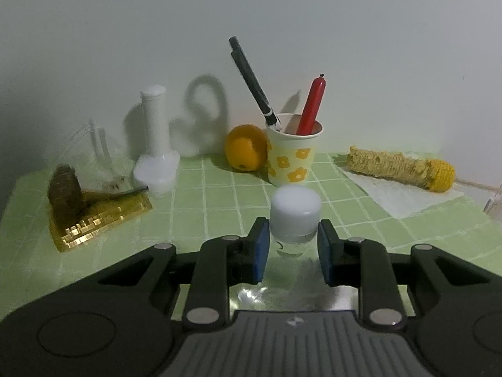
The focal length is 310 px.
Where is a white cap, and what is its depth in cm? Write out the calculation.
Pixel: (295, 203)
Endpoints: (291, 243), (298, 184)
Size in the image = sqrt((298 - 291)^2 + (243 - 184)^2) = 59 px
True size ≈ 2.9 cm
Distance = focal length * true size / size in the image = 310 * 2.9 / 59 = 15.2 cm
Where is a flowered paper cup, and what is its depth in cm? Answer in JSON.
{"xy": [291, 153], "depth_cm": 36.6}
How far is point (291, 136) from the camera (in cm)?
35.4
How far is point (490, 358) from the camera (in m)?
0.040
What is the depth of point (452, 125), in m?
0.549
